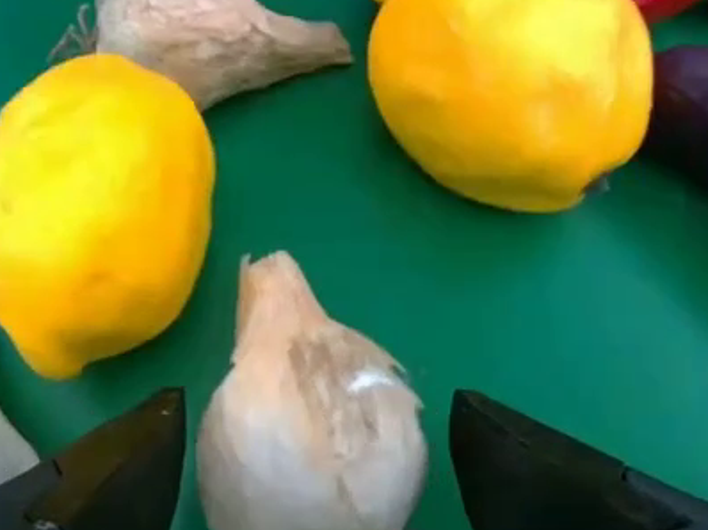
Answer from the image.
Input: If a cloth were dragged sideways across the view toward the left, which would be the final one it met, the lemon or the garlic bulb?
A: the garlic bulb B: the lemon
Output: B
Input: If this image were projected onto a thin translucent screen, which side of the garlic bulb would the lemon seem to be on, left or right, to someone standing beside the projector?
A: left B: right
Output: A
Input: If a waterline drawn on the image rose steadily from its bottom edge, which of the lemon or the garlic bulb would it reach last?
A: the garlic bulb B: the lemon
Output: B
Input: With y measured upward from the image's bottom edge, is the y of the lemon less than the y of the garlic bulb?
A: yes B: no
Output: B
